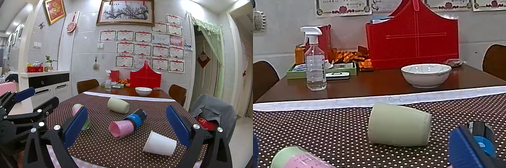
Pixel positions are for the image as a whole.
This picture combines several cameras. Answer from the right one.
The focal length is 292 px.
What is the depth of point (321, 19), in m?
1.462
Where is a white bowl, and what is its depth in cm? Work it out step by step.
Location: (426, 75)
Edge pixels: (402, 76), (448, 76)
Apparent span = 448 − 402 = 46 px
Physical span ≈ 14.9 cm
Depth = focal length × physical span / apparent span = 292 × 14.9 / 46 = 94.6 cm
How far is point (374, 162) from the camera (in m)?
0.468
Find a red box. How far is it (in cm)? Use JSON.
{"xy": [414, 33], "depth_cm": 127.1}
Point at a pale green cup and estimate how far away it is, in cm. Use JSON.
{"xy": [398, 124], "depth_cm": 49.8}
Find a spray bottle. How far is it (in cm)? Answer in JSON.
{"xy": [314, 61], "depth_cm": 99.7}
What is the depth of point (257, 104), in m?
0.838
